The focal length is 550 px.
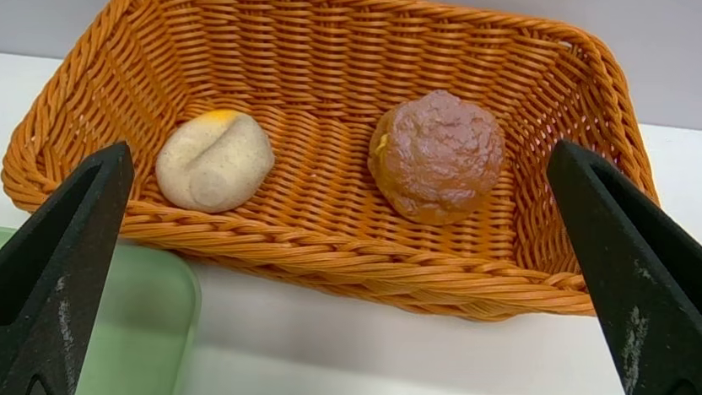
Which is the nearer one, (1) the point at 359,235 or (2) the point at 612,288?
(2) the point at 612,288

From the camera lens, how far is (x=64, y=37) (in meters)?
0.390

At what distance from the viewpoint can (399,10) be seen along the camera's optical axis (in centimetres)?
33.7

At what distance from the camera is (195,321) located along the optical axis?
0.288 m

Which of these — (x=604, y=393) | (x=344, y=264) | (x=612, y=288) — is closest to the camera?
(x=612, y=288)

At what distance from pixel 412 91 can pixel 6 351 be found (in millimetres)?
322

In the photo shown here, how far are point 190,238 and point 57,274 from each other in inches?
5.70

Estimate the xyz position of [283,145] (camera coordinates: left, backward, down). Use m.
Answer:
(0.045, -0.358, -0.034)

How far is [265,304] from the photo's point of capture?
0.310 metres

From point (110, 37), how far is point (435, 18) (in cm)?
19.3

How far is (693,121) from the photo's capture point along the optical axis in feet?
1.410

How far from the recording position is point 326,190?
0.340 m

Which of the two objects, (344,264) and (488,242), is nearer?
(344,264)

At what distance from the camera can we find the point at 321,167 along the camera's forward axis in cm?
35.1

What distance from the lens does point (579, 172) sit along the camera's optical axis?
0.382 feet

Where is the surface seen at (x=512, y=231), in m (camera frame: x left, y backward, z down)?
(-0.094, -0.336, 0.020)

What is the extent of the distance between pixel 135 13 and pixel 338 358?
233 millimetres

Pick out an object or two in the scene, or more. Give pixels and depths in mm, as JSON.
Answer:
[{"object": "cream bun", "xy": [214, 159], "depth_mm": 293}, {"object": "pink-brown bun", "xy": [438, 156], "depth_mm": 295}]
